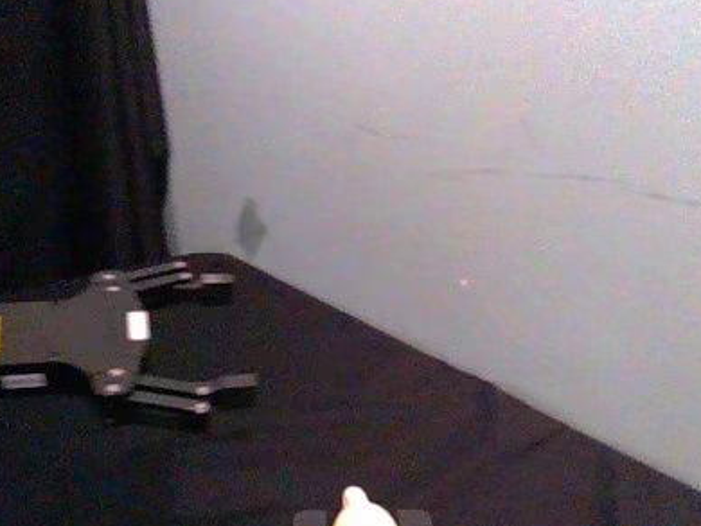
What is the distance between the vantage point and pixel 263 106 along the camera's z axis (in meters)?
0.76

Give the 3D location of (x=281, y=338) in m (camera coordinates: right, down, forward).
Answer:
(-0.064, 0.071, 0.655)

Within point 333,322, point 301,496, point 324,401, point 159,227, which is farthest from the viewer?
point 159,227

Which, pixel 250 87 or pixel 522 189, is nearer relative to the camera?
pixel 522 189

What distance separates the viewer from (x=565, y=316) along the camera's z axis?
50.4 centimetres

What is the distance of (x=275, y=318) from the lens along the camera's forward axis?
2.283 feet

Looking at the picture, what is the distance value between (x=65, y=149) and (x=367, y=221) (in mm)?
504

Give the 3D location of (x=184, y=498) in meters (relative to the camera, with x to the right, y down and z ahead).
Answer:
(-0.104, 0.148, 0.431)

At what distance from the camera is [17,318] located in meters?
0.35

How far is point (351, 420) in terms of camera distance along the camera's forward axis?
1.690 feet

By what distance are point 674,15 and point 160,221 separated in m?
0.75

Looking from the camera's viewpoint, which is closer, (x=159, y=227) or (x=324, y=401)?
(x=324, y=401)

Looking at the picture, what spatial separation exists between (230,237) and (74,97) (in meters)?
0.29

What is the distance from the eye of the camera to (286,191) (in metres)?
0.75

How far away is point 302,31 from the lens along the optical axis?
67.4 centimetres

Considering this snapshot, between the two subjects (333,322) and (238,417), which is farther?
(333,322)

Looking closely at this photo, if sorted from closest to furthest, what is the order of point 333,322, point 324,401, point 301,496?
point 301,496, point 324,401, point 333,322

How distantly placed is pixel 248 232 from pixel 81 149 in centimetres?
28.9

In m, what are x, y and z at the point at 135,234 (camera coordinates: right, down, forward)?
(-0.299, -0.039, 0.979)

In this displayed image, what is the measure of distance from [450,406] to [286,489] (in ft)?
0.50

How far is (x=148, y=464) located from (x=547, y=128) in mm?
350

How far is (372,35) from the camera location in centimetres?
59.9

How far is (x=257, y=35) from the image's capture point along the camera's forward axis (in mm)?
731
